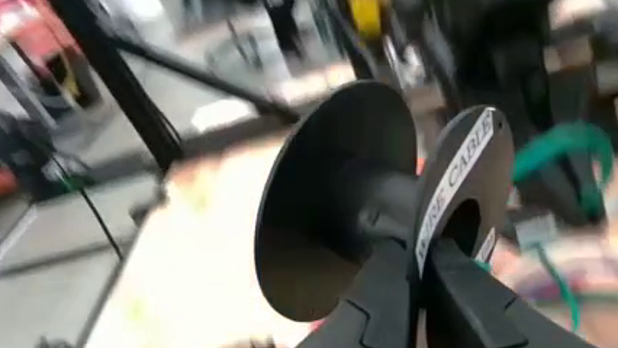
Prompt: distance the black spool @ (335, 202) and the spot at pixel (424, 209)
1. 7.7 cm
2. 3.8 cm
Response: 2.

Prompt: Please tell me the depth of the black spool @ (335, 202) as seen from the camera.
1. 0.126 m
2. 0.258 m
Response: 1.

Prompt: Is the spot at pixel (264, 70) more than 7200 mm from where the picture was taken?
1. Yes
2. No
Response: 2.

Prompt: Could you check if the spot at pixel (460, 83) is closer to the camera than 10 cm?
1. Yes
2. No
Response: 2.

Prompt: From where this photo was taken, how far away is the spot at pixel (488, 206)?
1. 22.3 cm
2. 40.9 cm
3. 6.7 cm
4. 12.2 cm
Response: 4.

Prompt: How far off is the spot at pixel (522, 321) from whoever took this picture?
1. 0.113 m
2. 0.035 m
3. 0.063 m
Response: 3.

